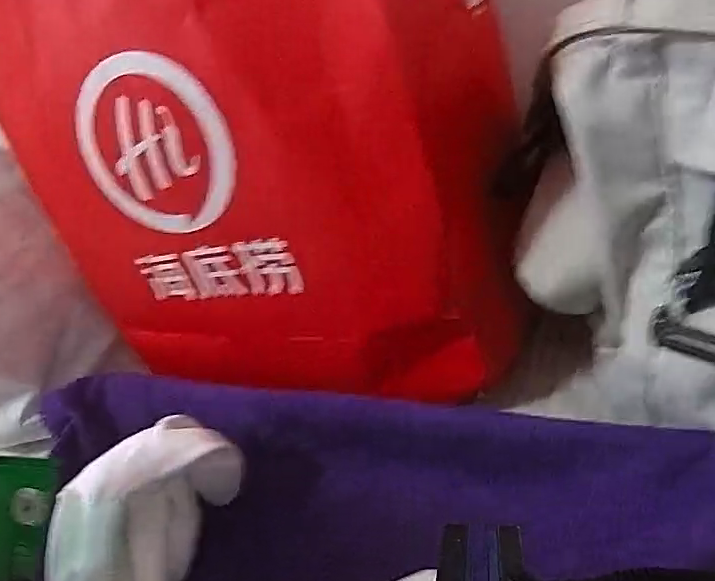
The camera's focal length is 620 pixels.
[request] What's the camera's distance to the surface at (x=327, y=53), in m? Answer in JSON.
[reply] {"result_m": 0.192}
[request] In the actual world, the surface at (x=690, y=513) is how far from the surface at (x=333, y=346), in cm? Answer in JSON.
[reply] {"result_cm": 16.4}
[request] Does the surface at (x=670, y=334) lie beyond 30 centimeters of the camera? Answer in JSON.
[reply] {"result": false}
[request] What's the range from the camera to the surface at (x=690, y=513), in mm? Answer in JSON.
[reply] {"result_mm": 167}
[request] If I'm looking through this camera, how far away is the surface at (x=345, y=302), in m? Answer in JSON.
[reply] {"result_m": 0.255}
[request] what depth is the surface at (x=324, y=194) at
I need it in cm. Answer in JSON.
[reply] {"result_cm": 22.6}
